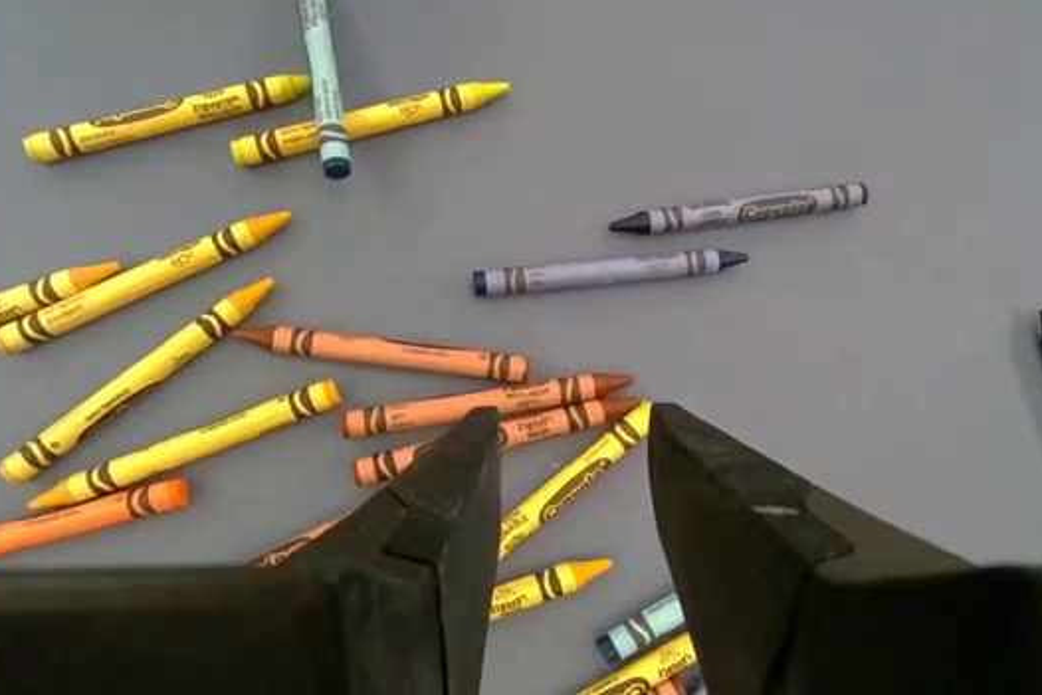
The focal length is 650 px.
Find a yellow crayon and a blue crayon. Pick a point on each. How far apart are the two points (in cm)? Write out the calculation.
Yellow crayon: at (228, 311), depth ~ 19.4 cm
Blue crayon: at (317, 34), depth ~ 20.6 cm
Difference across the image ~ 9.3 cm
Depth difference = 20.6 - 19.4 = 1.2 cm
Straight-line distance = sqrt(difference across the image**2 + depth difference**2) = sqrt(9.3**2 + 1.2**2) = 9.4 cm
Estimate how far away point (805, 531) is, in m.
0.064
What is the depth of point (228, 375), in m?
0.198
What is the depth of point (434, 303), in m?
0.207
